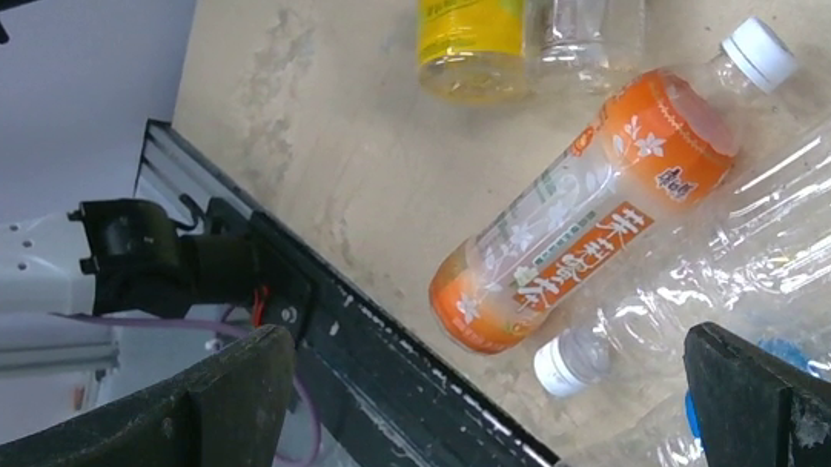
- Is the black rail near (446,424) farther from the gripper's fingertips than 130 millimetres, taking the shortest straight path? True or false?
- True.
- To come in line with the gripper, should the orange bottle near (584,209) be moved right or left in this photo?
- Left.
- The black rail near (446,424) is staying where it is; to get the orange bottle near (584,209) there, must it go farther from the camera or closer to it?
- Farther.
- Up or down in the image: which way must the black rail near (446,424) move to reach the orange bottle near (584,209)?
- Up.
